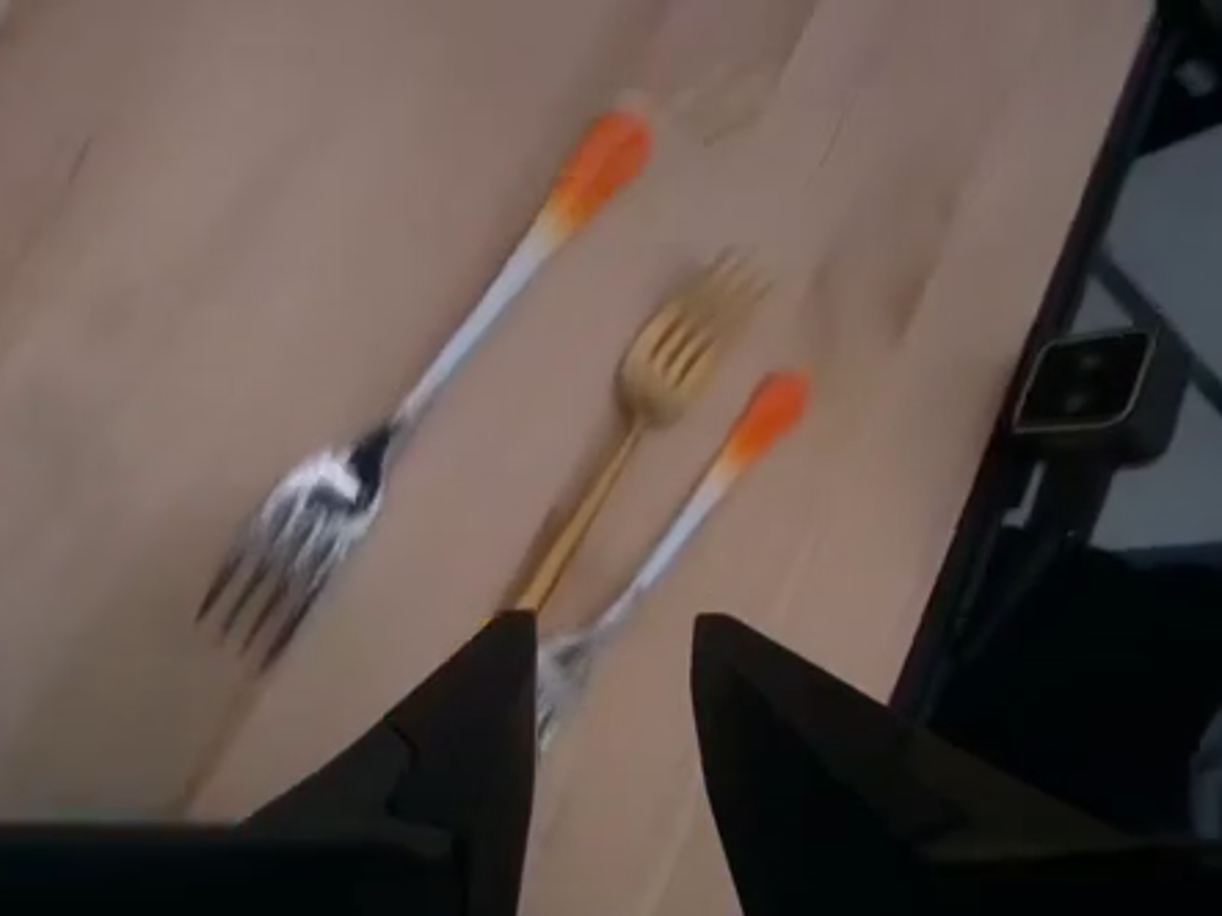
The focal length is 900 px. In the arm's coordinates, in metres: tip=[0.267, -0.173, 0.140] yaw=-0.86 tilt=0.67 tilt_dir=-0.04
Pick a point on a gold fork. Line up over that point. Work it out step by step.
Gold fork: at (627, 429)
Where the gripper would land: (324, 634)
Gap right in the picture ~ 0.092 m
Gap up in the picture ~ 0.063 m
Picture right, in the arm's axes = (cos(yaw), sin(yaw)) = (cos(-0.86), sin(-0.86)) = (0.652, -0.758)
Picture up, in the arm's axes = (-sin(yaw), cos(yaw)) = (0.758, 0.652)
Move = gap right * picture right + gap up * picture up = 0.092 * (0.652, -0.758) + 0.063 * (0.758, 0.652) = (0.108, -0.029) m
Target = tip + move = (0.267, -0.173) + (0.108, -0.029) = (0.375, -0.202) m
Length of the move = sqrt(0.108**2 + (-0.029)**2) = 0.112 m
Already lined up (within 0.02 m)? 0.112 >= 0.02, so no
